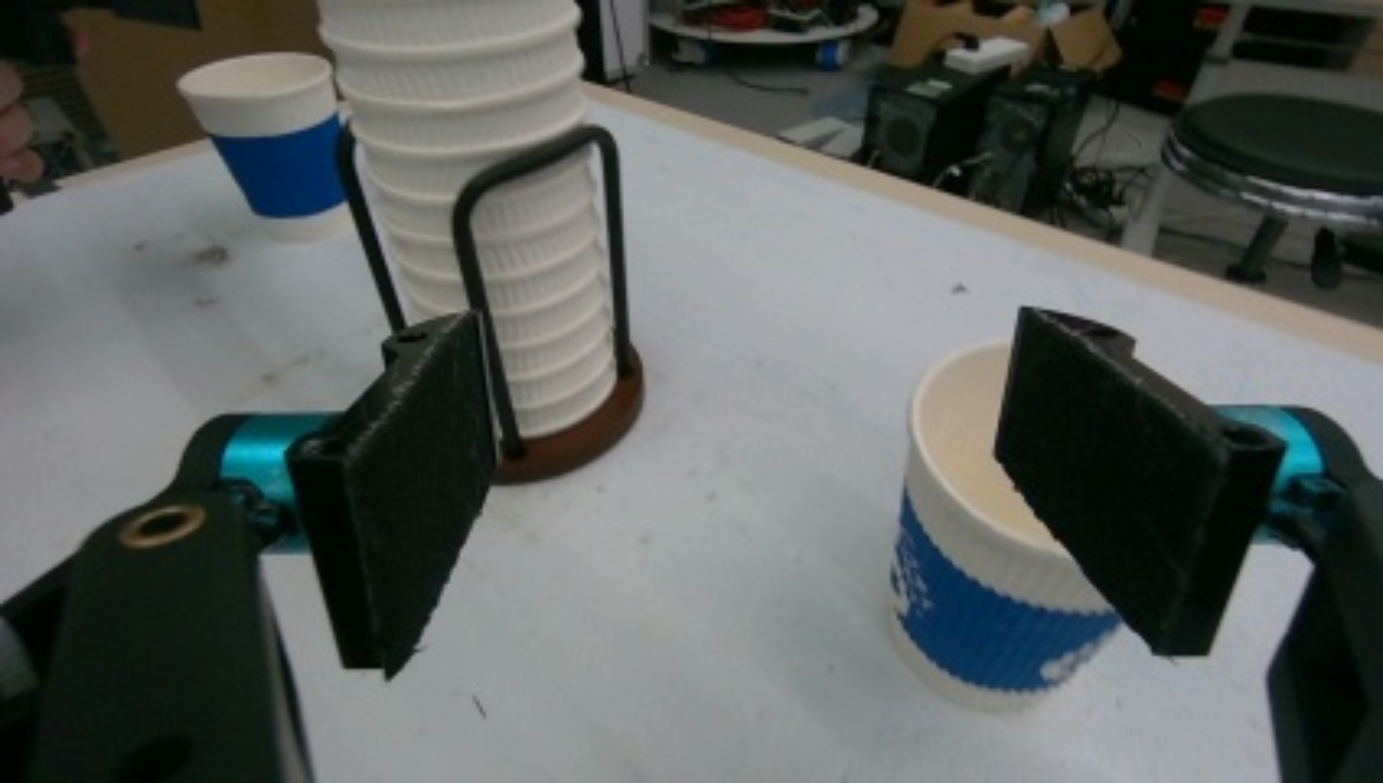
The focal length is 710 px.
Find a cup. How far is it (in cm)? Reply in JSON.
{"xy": [262, 96], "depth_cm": 38.2}
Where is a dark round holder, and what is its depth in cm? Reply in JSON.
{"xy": [539, 458], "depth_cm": 28.2}
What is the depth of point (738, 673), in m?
0.224
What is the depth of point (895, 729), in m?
0.211
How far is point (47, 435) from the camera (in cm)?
31.1
